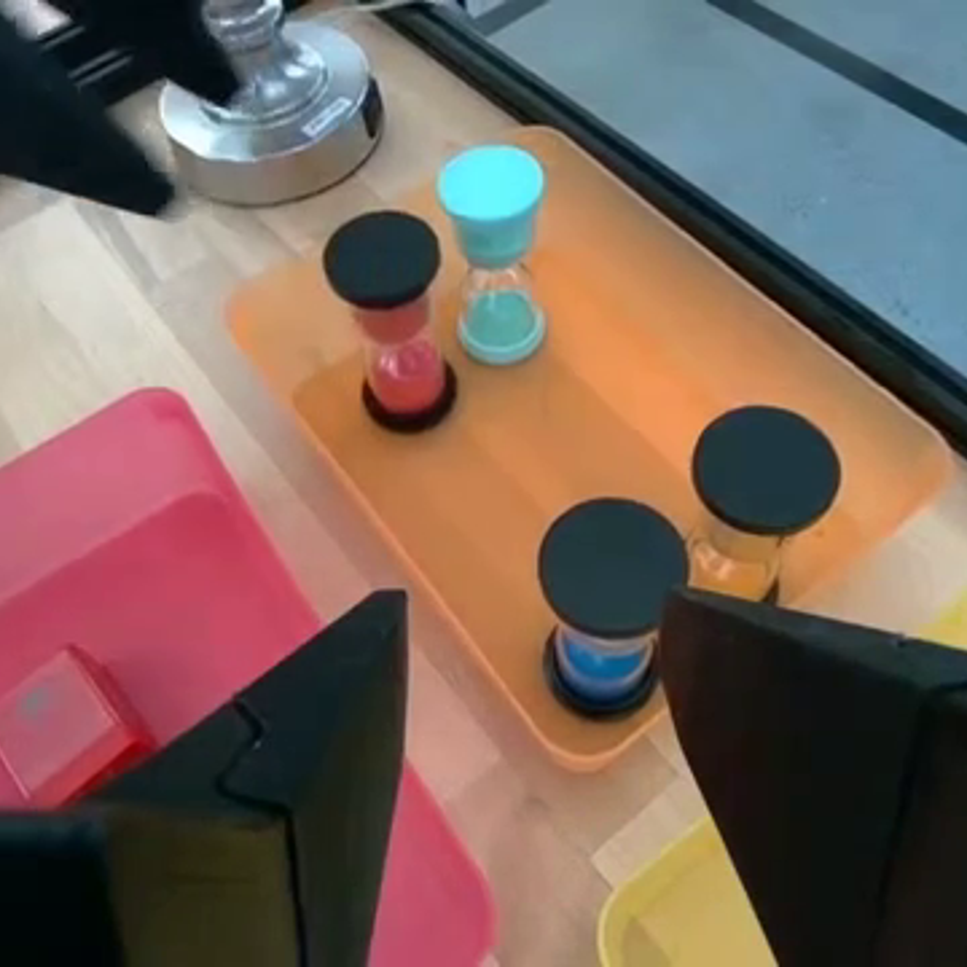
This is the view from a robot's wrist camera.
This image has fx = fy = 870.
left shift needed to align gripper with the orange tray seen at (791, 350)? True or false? False.
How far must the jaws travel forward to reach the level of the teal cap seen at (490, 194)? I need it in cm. ~28.3cm.
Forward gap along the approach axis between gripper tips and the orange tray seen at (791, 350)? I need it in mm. ~321mm.
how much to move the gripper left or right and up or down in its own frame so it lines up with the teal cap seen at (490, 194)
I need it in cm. Left by 0.2cm; up by 4.2cm.
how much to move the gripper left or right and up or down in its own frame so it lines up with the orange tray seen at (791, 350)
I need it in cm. Right by 14.5cm; down by 3.1cm.
